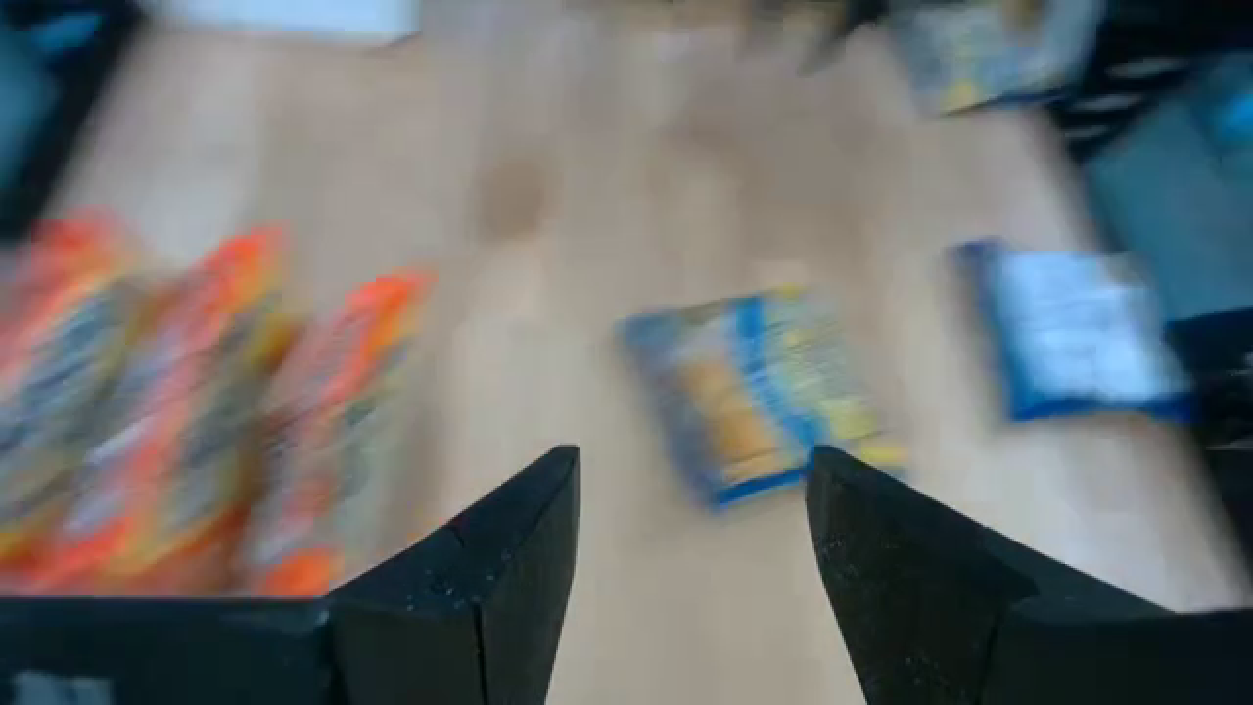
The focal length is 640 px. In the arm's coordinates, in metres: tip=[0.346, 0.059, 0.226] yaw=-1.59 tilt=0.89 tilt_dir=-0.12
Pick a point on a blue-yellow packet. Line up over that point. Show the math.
Blue-yellow packet: at (741, 359)
Going straight down, the gripper lands at: (595, 638)
Offset right in the picture: about 0.086 m
Offset up in the picture: about 0.162 m
Picture right, in the arm's axes = (cos(yaw), sin(yaw)) = (cos(-1.59), sin(-1.59)) = (-0.019, -1.000)
Picture up, in the arm's axes = (-sin(yaw), cos(yaw)) = (1.000, -0.019)
Move = offset right * picture right + offset up * picture up = 0.086 * (-0.019, -1.000) + 0.162 * (1.000, -0.019) = (0.160, -0.089) m
New position = tip + move = (0.346, 0.059) + (0.160, -0.089) = (0.506, -0.030) m
Length of the move = sqrt(0.160^2 + (-0.089)^2) = 0.183 m
Lined up before moving (within 0.02 m)? 0.183 >= 0.02, so no
